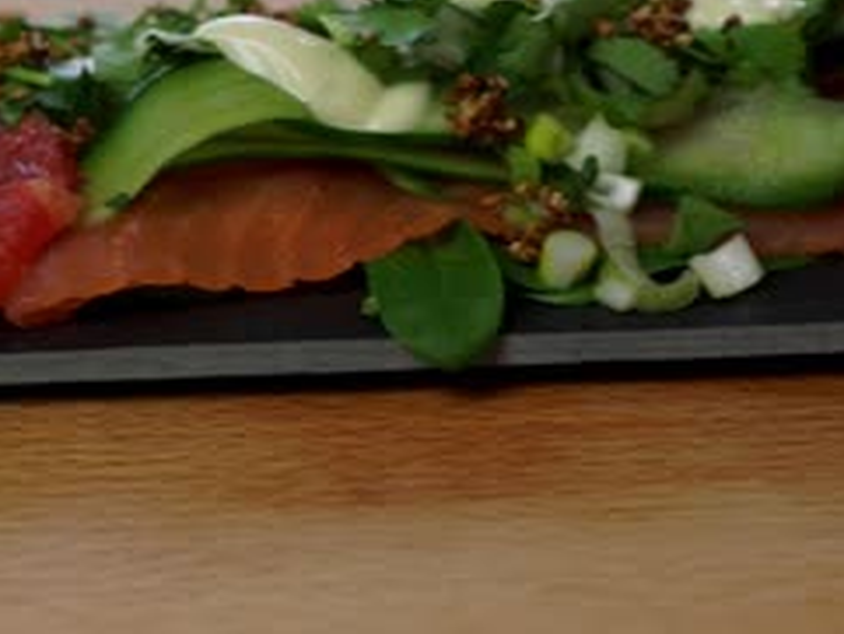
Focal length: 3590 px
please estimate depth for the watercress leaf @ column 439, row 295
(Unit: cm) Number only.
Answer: 63.3
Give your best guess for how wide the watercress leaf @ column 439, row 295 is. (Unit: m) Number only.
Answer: 0.023
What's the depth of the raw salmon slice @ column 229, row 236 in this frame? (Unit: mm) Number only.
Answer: 646
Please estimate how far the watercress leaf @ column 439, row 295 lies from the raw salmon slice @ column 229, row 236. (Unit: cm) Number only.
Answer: 4.1
